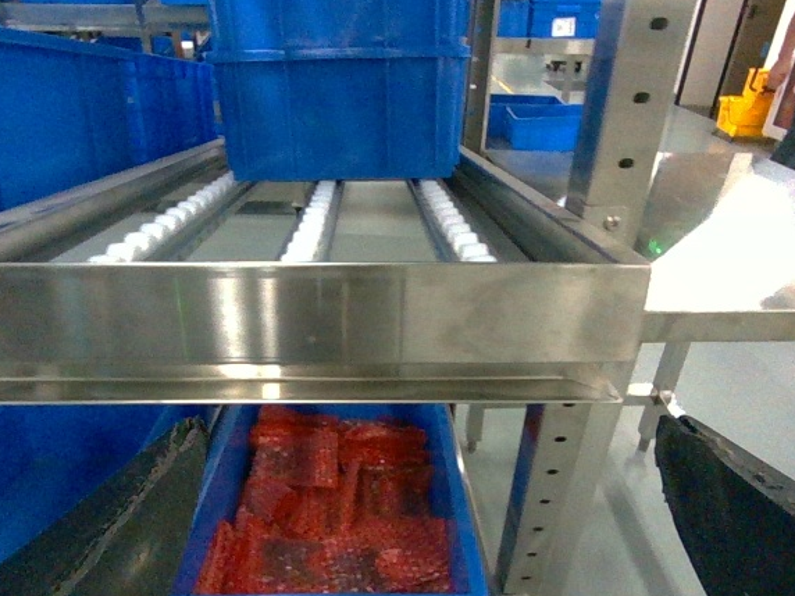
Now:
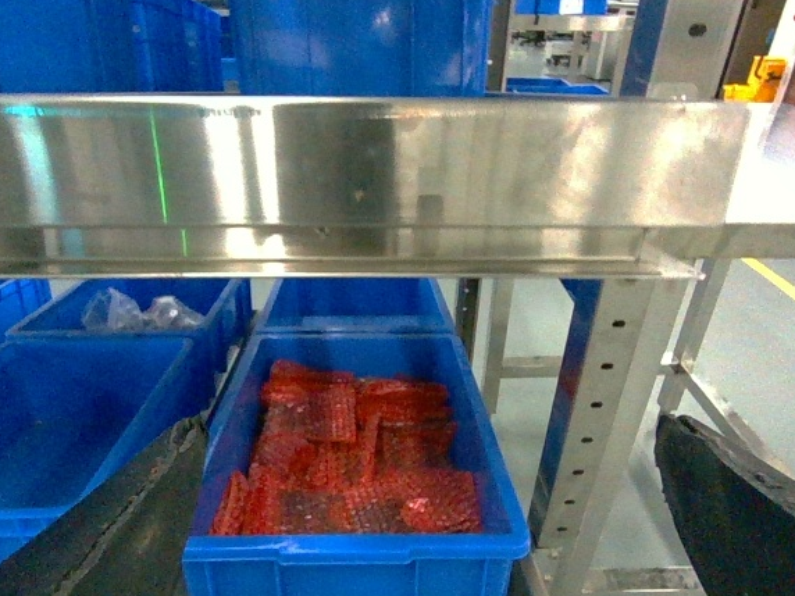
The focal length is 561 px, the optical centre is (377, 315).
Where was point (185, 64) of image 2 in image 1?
[178, 124]
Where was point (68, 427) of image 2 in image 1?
[67, 464]
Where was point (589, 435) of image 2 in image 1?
[547, 498]
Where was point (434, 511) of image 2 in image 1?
[405, 562]
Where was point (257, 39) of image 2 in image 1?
[244, 119]
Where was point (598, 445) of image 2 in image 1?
[555, 506]
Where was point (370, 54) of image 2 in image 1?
[349, 129]
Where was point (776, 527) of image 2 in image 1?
on the gripper
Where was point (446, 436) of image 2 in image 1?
[424, 480]
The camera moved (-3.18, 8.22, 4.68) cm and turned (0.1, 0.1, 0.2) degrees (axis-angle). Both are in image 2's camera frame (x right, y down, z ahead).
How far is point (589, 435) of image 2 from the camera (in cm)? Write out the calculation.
Same point in image 1: (547, 498)
Lens distortion: small
Corrected for the turn = (547, 498) rotated by (-0.1, -0.1, -0.2) degrees = (547, 498)
Disparity in y = 498 - 435 = 63 px
Pixels from centre = 498 - 315 = 183 px
Depth = (focal length * move down - pixels from centre * move ahead) / disparity = (561 * 8.22 - 183 * 4.68) / 63 = (4611.42 - 856.44) / 63 = 3754.98 / 63 = 59.6 cm
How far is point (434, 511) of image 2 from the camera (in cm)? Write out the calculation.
Same point in image 1: (405, 562)
Lens distortion: small
Corrected for the turn = (405, 562) rotated by (-0.1, -0.1, -0.2) degrees = (405, 563)
Disparity in y = 563 - 511 = 52 px
Pixels from centre = 563 - 315 = 248 px
Depth = (focal length * move down - pixels from centre * move ahead) / disparity = (561 * 8.22 - 248 * 4.68) / 52 = (4611.42 - 1160.64) / 52 = 3450.78 / 52 = 66.4 cm
